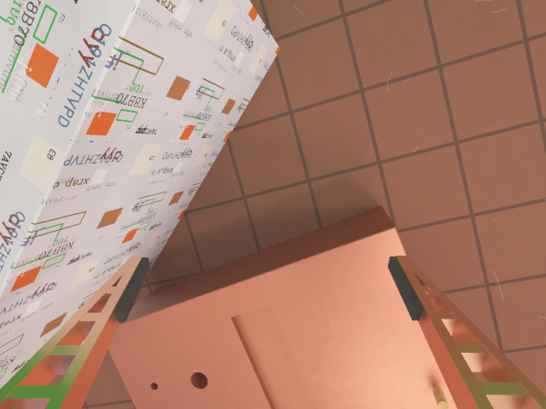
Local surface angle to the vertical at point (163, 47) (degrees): 0°
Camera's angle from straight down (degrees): 14°
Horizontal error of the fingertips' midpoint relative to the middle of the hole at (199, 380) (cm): 11.2 centimetres
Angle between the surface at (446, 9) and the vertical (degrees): 90°
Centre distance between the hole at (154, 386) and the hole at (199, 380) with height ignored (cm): 3.0 centimetres
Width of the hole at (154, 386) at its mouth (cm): 0.5 centimetres
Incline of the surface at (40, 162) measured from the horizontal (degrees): 0°
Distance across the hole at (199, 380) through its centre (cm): 1.1 centimetres
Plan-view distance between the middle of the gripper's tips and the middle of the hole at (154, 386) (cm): 13.6 centimetres
